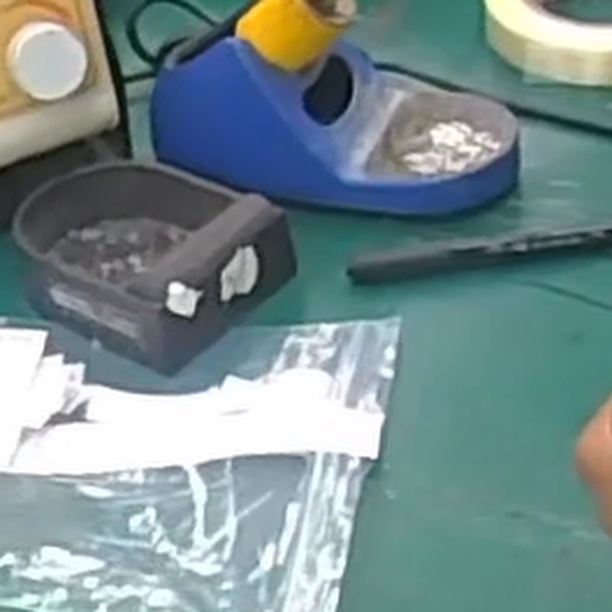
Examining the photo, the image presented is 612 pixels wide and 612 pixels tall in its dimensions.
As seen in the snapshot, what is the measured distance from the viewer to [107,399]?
54.1 cm

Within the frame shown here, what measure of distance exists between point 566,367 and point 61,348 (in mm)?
184

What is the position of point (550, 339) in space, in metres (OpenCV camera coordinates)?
(0.088, 0.012, 0.552)

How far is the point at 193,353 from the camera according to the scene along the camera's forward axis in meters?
0.556

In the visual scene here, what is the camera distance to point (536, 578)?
0.465m

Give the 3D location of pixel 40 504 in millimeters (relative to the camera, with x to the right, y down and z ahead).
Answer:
(-85, 63, 487)

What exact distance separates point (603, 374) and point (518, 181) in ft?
0.367

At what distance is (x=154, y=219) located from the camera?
625 mm

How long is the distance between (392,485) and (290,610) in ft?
0.250

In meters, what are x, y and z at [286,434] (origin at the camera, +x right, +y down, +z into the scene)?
(-0.007, 0.043, 0.510)

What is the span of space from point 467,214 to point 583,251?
51mm

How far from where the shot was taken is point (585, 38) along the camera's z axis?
0.678 metres

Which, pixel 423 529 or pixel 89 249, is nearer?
pixel 423 529

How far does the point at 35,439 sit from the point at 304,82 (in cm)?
18.8

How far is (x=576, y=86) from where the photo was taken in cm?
68.5

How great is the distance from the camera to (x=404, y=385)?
0.530m

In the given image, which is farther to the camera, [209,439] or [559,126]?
[559,126]

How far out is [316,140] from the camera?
60.7 centimetres

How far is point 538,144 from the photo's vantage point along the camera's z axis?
25.60 inches

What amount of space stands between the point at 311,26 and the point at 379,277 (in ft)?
0.337

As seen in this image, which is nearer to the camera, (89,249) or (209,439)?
(209,439)
